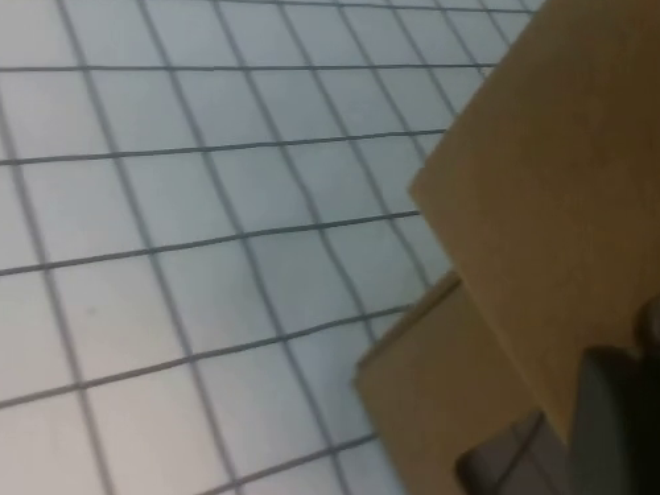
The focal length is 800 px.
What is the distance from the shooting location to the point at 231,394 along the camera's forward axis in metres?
0.30

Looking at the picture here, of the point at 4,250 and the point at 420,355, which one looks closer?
the point at 420,355

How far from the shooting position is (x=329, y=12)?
1.529 feet

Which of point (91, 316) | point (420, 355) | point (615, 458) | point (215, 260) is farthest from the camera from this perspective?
point (215, 260)

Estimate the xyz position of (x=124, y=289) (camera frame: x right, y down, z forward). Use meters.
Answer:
(-0.078, 0.016, 0.304)

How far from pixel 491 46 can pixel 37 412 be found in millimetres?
370

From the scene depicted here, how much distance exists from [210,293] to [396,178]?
13.1cm

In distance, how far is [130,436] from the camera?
0.27m

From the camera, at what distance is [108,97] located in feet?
1.17

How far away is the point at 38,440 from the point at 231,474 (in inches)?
2.56

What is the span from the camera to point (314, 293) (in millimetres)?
341

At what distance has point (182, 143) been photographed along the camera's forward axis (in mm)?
360

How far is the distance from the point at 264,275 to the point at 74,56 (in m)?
0.13

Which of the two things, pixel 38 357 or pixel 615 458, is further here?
pixel 38 357

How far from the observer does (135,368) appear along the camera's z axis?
0.29m

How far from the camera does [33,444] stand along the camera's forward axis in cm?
25.8

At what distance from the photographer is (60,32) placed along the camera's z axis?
0.36m

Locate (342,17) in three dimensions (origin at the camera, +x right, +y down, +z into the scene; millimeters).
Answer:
(7, -135, 469)

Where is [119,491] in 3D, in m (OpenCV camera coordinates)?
(-0.068, 0.080, 0.261)

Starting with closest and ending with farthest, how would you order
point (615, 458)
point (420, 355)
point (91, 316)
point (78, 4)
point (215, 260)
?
1. point (615, 458)
2. point (420, 355)
3. point (91, 316)
4. point (215, 260)
5. point (78, 4)

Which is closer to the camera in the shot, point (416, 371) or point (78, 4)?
point (416, 371)

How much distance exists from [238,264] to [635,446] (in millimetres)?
258

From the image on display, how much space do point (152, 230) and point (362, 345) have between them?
0.324ft
